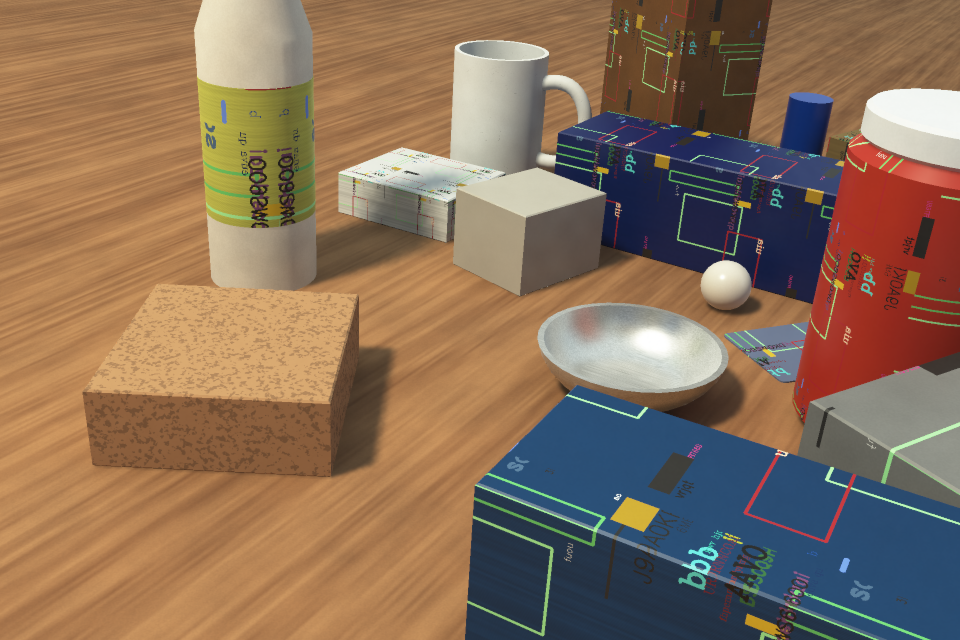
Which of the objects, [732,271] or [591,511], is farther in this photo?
[732,271]

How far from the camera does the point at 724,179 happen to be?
0.60 m

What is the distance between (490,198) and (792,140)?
0.839 feet

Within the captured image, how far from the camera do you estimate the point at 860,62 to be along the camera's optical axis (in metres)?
1.23

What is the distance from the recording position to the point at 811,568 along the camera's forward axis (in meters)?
0.27

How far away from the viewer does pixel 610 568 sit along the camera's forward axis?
0.933ft

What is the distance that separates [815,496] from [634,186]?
35.5cm

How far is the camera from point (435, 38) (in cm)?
121.4

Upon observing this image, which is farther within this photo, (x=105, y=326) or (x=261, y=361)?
(x=105, y=326)

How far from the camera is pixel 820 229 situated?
57.6 cm

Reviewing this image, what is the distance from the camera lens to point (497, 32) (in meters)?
1.27

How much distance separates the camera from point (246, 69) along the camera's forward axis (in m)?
0.51

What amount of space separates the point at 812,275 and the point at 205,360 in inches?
13.75

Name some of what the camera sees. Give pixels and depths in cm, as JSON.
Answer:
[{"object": "box", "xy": [227, 382], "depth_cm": 41.0}, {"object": "bowl", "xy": [633, 353], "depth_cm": 51.6}]

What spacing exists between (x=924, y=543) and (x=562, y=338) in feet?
0.80

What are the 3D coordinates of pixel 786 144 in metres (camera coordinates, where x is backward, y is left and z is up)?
(-0.718, -0.216, 0.124)

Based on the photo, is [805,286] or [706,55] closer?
[805,286]

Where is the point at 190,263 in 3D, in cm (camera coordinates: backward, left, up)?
(-59.8, 17.0, 3.3)
